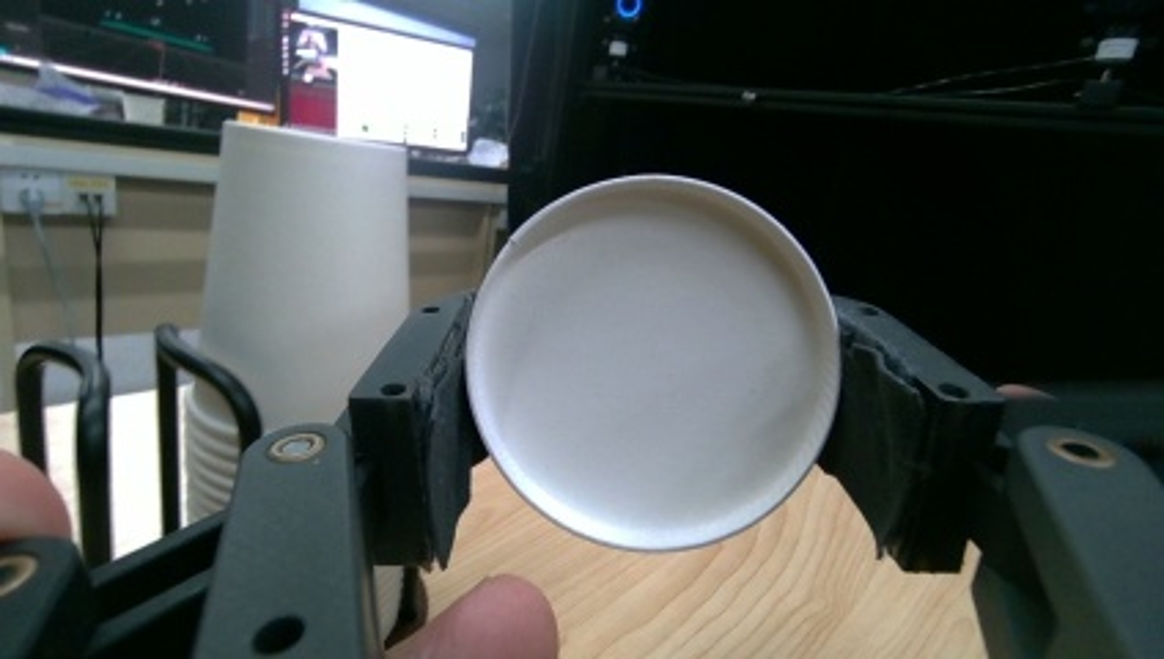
Would the white paper cup @ [652, 363] make it through a 5.2 inches-wide passage?
yep

